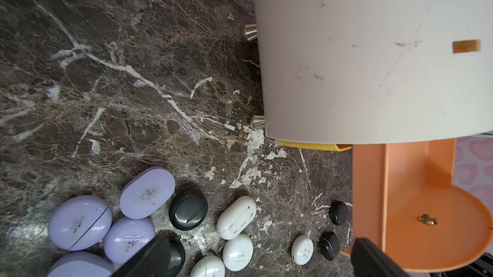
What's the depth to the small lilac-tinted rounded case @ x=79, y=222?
The z-distance from the camera to the small lilac-tinted rounded case @ x=79, y=222 is 19.8 cm.
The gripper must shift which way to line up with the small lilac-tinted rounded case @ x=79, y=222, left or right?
Relative to my fingers, the small lilac-tinted rounded case @ x=79, y=222 is on my left.
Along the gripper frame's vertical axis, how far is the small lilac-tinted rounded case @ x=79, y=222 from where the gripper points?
The up/down offset of the small lilac-tinted rounded case @ x=79, y=222 from the tool axis, in the gripper's frame, is 7.4 cm down.
